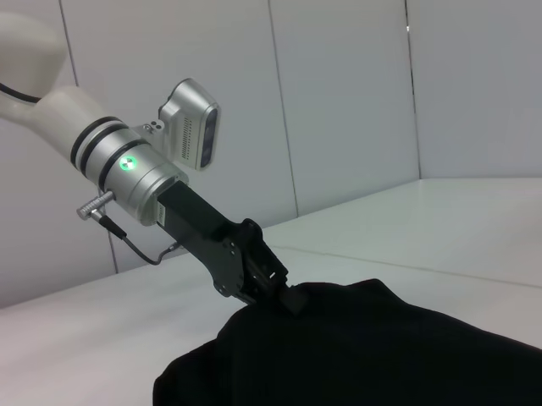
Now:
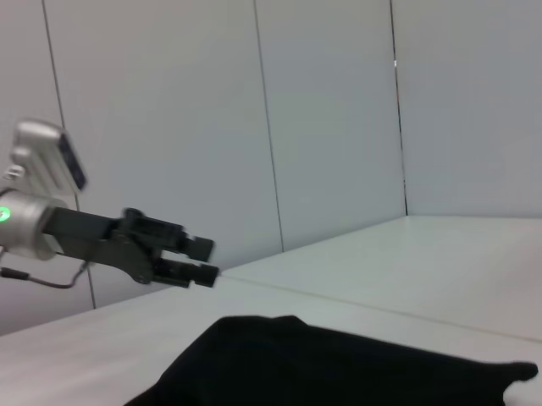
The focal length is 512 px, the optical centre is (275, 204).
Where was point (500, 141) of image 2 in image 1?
[515, 102]
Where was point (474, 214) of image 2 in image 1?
[488, 176]
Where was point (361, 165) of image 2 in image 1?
[374, 129]
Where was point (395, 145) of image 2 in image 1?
[408, 109]
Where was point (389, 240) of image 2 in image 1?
[403, 203]
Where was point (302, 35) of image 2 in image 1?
out of view
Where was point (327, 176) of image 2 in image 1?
[340, 141]
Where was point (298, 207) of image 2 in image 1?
[312, 172]
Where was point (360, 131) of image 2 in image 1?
[373, 95]
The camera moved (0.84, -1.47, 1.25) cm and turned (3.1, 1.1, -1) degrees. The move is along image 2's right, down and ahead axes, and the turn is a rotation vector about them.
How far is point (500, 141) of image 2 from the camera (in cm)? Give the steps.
Same point in image 1: (515, 102)
Lens distortion: small
Corrected for the turn = (515, 102) rotated by (-3.1, -1.1, 1) degrees = (503, 135)
Shift in y = 135 − 141 = -6 px, too small to triangulate
Estimated depth ≈ 109.3 cm
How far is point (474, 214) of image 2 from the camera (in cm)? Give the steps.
Same point in image 1: (488, 176)
Lens distortion: small
Corrected for the turn = (488, 176) rotated by (-3.1, -1.1, 1) degrees = (477, 207)
Shift in y = 207 − 214 = -7 px, too small to triangulate
Estimated depth ≈ 116.8 cm
